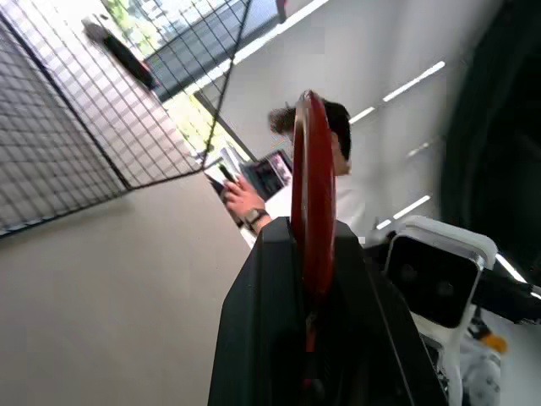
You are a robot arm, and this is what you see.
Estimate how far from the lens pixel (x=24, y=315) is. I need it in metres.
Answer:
Maybe 0.160 m.
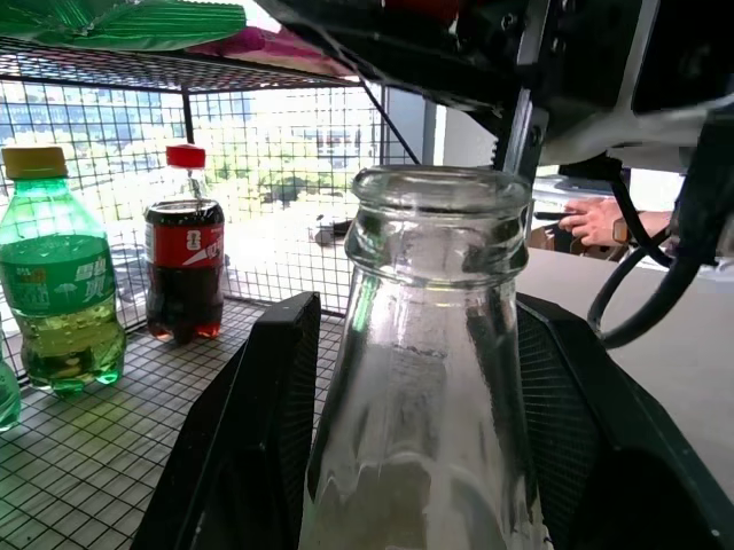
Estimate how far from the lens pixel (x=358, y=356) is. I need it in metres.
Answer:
Maybe 0.080 m.
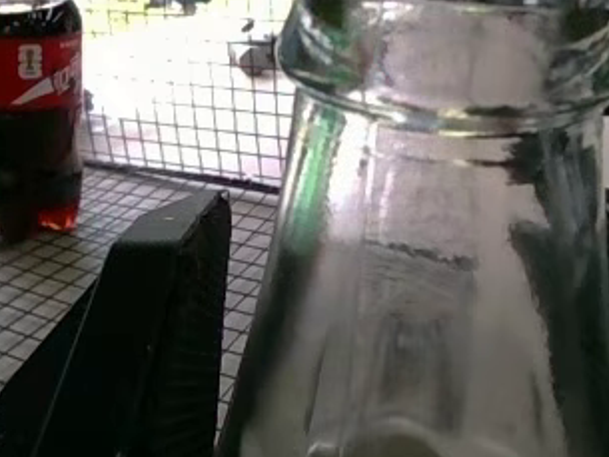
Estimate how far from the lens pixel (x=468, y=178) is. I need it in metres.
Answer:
Maybe 0.070 m.
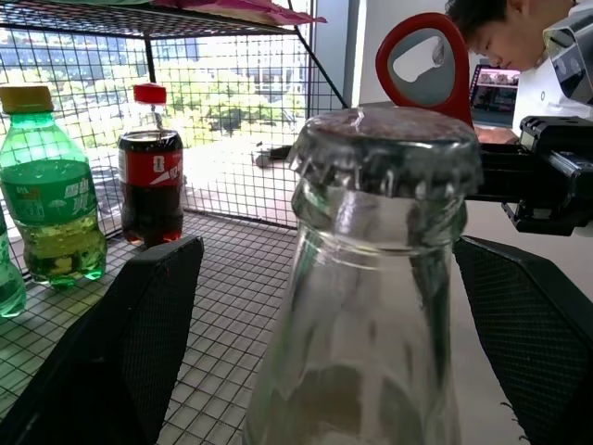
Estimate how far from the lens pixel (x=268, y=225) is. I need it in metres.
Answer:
Maybe 0.440 m.
